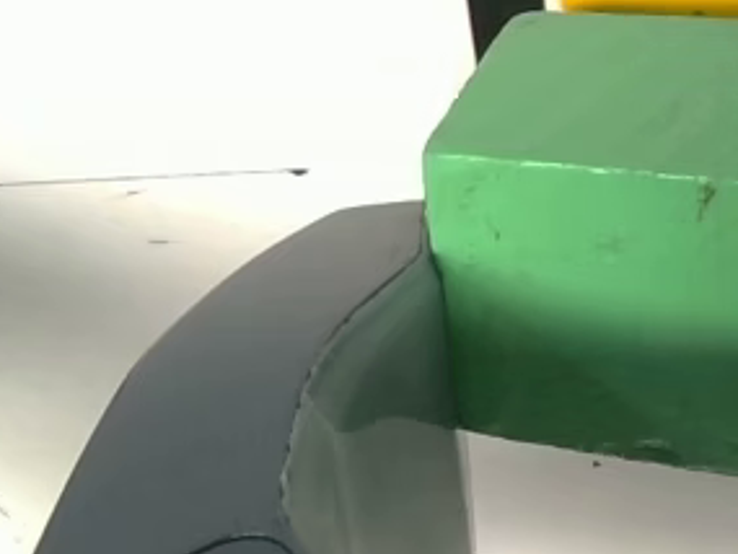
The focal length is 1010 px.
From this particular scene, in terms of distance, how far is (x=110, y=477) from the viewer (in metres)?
0.085

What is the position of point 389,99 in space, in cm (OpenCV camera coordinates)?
(0.6, -4.4, 25.6)

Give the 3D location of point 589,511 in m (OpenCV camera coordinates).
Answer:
(0.070, 0.075, 0.316)

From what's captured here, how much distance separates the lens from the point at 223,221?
290mm

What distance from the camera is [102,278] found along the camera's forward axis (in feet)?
1.031

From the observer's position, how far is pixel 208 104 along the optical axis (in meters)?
0.270

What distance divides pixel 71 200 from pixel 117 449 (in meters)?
0.225

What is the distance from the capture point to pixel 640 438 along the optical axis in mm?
110

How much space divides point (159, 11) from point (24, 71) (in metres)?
0.046

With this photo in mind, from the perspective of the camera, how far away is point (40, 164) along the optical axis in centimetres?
29.6

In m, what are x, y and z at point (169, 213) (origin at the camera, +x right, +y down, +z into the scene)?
(-0.056, -0.018, 0.294)

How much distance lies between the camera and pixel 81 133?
286mm

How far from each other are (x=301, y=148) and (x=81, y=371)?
0.122 meters

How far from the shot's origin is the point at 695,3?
144 millimetres

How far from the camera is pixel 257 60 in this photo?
0.260 meters
